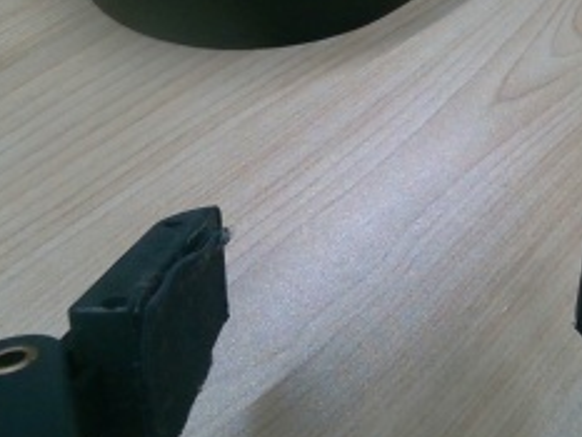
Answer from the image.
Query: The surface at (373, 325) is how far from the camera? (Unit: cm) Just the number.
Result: 12.4
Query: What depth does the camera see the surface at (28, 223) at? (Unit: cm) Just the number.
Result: 15.2
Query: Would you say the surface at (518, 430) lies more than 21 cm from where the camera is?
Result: no
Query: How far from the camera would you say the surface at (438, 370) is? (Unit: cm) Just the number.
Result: 11.7
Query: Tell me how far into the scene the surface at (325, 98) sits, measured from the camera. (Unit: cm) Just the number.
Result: 16.8
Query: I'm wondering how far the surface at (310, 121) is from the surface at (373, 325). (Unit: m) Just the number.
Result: 0.068
